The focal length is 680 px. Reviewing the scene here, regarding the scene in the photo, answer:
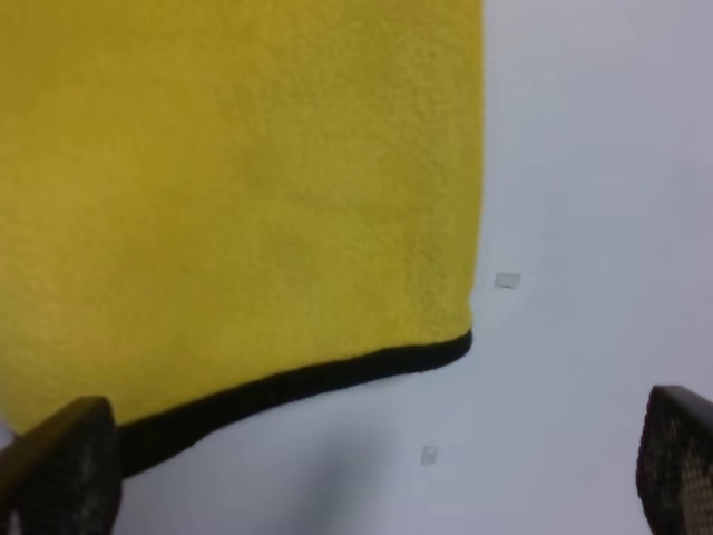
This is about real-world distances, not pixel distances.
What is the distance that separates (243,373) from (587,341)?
0.441 ft

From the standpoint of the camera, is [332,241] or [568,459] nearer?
[332,241]

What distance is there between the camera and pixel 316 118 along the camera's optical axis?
184 millimetres

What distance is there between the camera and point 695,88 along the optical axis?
0.243m

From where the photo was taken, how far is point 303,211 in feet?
0.627

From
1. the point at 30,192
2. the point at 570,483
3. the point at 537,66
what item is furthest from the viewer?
the point at 570,483

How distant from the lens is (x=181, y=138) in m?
0.173

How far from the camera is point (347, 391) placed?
0.219 meters

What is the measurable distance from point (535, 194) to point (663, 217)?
6.1 centimetres

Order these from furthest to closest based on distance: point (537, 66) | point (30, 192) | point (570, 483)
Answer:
1. point (570, 483)
2. point (537, 66)
3. point (30, 192)

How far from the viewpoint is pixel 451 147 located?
19.9 centimetres

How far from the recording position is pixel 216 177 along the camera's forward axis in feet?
0.589

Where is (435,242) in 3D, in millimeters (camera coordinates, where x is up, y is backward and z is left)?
(8, -208, -23)

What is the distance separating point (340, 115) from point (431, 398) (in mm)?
104

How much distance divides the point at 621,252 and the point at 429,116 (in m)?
0.102

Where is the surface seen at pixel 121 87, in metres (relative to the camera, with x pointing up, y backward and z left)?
(0.044, -0.165, 0.057)

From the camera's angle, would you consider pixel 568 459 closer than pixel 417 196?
No

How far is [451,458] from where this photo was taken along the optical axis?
0.248 metres

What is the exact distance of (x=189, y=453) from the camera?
0.202m

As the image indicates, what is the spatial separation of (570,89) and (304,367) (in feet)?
0.403

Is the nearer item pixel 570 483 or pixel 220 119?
pixel 220 119

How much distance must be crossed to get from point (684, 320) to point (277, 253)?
7.00 inches

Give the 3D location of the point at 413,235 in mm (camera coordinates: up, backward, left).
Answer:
(10, -206, -17)
